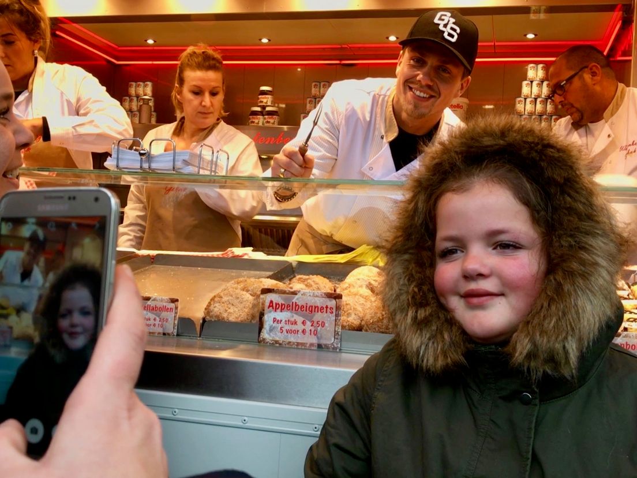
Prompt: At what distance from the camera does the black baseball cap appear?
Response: 2.87 m

